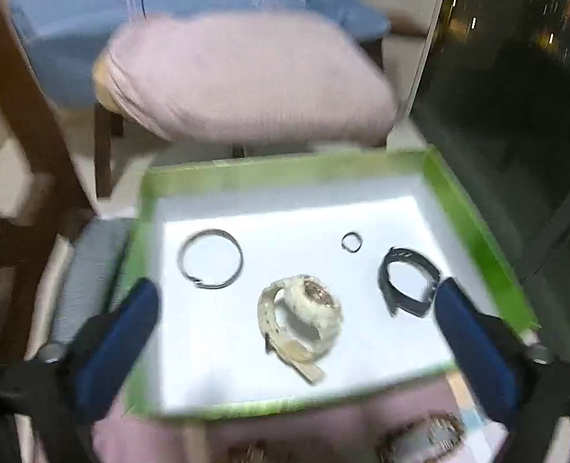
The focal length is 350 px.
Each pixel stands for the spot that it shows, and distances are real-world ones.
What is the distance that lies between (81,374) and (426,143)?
51.48 inches

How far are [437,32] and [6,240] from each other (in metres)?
1.270

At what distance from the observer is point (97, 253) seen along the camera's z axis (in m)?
0.283

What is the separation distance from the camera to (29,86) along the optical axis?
0.659ft

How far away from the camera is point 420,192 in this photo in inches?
13.91

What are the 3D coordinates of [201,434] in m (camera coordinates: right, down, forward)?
(-0.061, 0.151, 0.222)

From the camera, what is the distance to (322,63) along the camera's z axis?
42.7 centimetres

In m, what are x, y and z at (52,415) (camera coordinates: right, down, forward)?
(-0.046, 0.039, 0.051)

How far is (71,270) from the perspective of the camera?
10.28 inches

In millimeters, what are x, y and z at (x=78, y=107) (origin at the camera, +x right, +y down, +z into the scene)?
(-541, -301, 753)

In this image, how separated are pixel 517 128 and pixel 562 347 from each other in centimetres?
58.8

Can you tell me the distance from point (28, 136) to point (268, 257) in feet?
0.775

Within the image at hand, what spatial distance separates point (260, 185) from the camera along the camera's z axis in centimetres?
32.2

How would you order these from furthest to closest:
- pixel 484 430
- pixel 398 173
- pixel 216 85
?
pixel 216 85
pixel 398 173
pixel 484 430

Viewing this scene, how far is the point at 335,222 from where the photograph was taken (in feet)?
1.145

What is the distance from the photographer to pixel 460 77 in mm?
950

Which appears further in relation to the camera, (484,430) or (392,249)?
(392,249)

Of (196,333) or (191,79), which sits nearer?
(196,333)

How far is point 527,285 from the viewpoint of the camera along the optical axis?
0.756m

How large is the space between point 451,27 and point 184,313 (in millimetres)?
1167

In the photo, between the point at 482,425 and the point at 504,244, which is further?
the point at 504,244

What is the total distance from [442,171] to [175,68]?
33.6cm

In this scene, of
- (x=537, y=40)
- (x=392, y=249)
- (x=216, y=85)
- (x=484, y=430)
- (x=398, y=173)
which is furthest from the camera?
(x=537, y=40)
